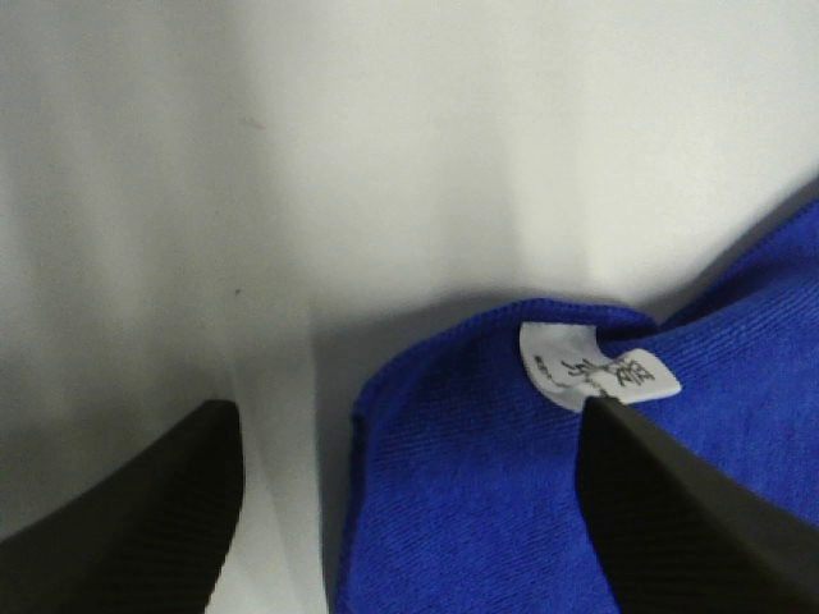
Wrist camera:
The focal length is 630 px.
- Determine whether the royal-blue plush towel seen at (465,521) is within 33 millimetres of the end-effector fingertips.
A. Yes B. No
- B. No
